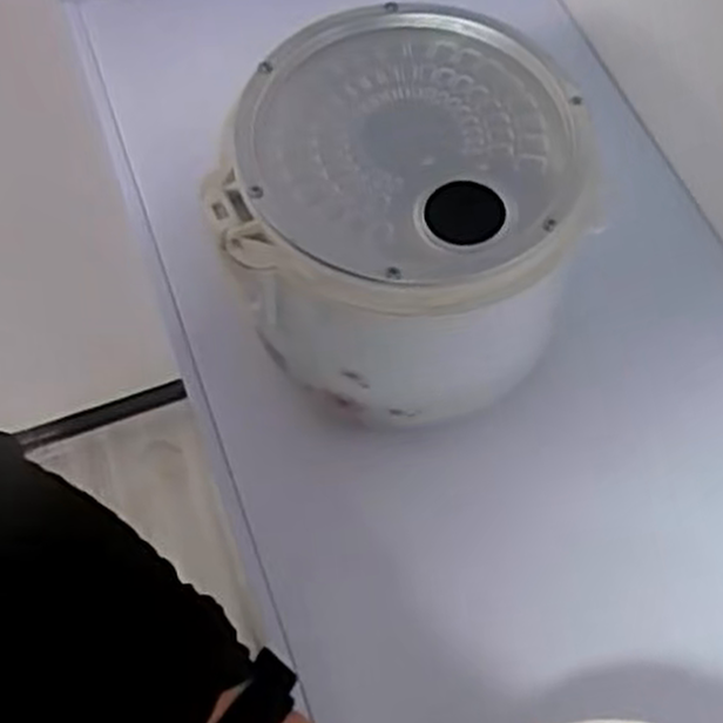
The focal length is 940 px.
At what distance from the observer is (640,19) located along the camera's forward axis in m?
1.016

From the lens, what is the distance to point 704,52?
102.5cm

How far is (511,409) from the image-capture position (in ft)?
2.021

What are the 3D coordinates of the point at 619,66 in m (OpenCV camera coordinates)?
(0.315, -0.361, 1.104)

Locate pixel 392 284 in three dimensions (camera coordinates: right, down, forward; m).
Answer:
(0.017, -0.040, 0.466)

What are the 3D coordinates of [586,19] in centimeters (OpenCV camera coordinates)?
(25.3, -38.4, 101.5)

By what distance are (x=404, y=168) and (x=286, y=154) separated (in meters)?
0.064

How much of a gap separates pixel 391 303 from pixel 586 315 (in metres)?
0.170

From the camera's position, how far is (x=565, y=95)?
0.516 metres

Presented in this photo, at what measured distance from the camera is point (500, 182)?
0.499 m

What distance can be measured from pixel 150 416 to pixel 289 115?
4.198 ft

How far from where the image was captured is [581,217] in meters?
0.489

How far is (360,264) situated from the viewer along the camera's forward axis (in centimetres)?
47.0

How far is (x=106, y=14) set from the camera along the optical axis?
0.877m

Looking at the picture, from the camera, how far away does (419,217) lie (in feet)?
1.606
